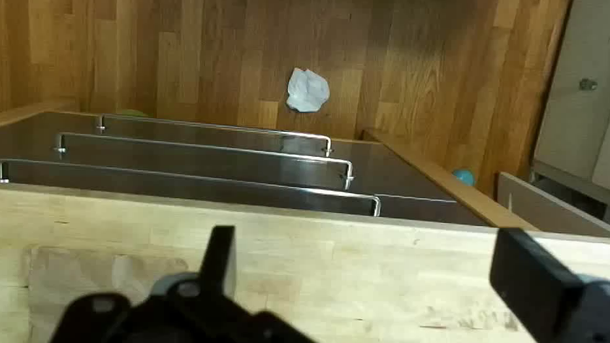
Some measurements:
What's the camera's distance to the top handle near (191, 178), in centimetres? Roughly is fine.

64 centimetres.

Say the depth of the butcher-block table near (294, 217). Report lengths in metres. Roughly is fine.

0.50 metres.

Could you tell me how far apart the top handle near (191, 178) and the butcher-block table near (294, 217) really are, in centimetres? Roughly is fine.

20 centimetres.

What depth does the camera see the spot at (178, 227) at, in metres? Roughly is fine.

0.49 metres.

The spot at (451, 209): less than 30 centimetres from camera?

No.

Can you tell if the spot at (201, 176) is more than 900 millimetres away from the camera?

No.

